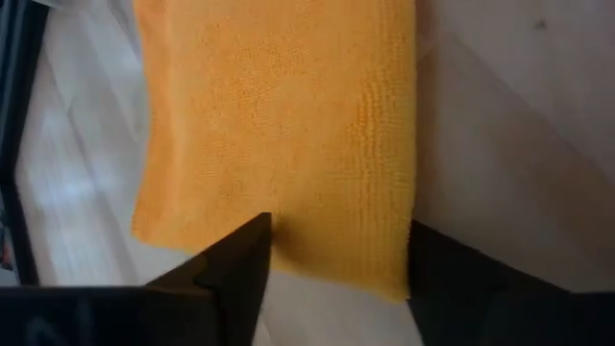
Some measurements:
In the plane at right angles to the fingers, the tool must move to align with the small soft orange microfiber towel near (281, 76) by 2.1cm to the left and 5.1cm up.
In the pointing direction, the distance still to close between the jaws and the small soft orange microfiber towel is 2.6cm.
